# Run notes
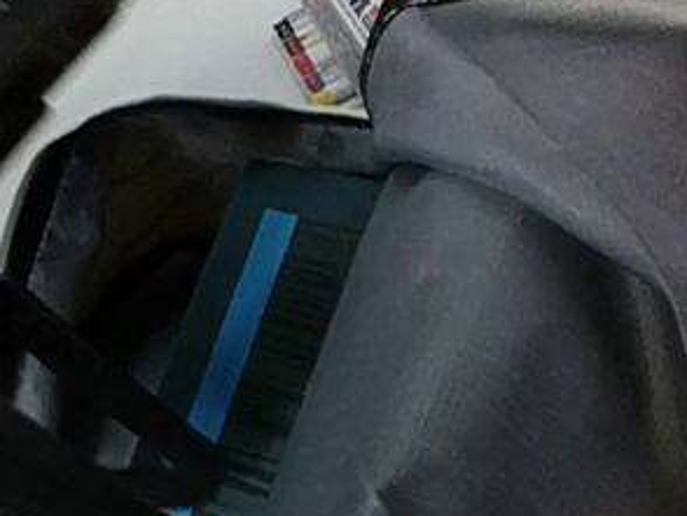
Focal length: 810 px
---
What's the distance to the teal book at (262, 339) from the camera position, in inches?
~9.1 inches.
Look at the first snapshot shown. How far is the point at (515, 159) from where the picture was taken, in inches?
~5.9 inches.
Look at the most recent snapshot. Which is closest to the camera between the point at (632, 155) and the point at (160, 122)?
The point at (632, 155).
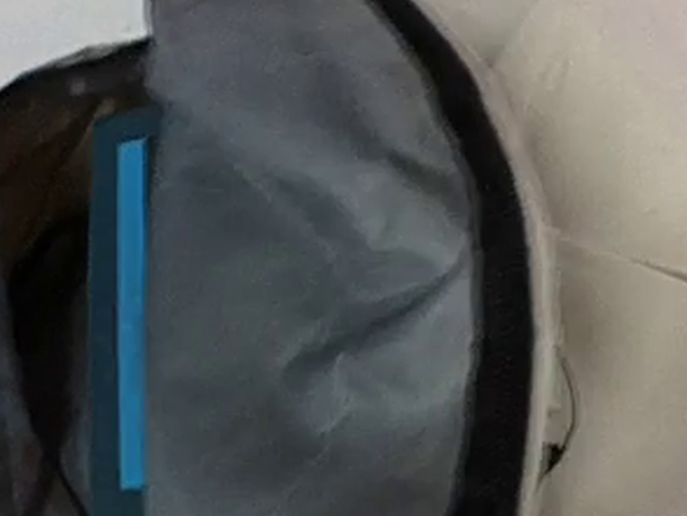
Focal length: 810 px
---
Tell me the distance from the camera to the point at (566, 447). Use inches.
~8.2 inches.
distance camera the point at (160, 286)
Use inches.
~8.6 inches.
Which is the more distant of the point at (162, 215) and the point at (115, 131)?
The point at (115, 131).
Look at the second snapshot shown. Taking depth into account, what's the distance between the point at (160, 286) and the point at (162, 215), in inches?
~0.9 inches.
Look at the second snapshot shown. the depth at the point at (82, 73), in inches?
~12.6 inches.
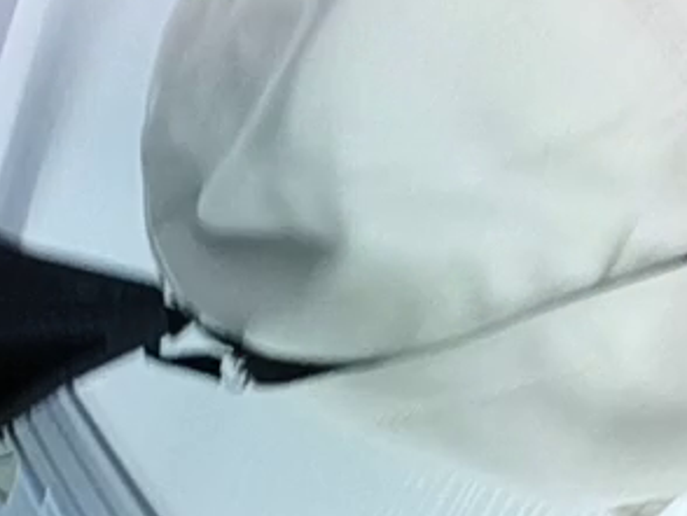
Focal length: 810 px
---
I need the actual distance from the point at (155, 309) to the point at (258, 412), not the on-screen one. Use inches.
~8.1 inches.
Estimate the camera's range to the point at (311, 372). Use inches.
~8.3 inches.
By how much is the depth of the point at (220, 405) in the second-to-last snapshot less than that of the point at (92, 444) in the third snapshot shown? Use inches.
11.5 inches.
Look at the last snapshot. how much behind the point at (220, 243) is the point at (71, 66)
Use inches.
~13.4 inches.
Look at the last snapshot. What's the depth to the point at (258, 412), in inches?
~15.2 inches.
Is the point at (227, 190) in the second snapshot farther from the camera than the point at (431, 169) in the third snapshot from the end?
Yes.
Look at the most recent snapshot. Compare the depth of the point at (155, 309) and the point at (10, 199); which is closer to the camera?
The point at (155, 309).
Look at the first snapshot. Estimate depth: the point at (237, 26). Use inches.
~15.4 inches.
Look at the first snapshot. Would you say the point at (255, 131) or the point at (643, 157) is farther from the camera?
The point at (255, 131).
